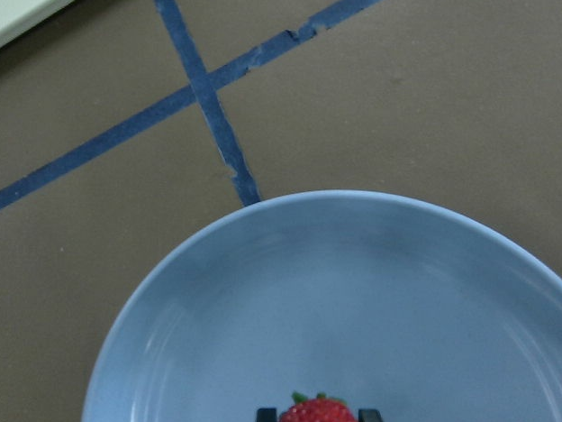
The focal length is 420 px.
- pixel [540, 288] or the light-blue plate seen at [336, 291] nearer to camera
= pixel [540, 288]
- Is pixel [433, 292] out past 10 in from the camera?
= nope
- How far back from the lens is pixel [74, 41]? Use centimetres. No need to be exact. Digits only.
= 22
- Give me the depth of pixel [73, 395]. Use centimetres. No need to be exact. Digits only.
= 20
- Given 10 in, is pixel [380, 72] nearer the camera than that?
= yep
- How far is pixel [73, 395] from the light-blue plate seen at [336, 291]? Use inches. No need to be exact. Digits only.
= 5
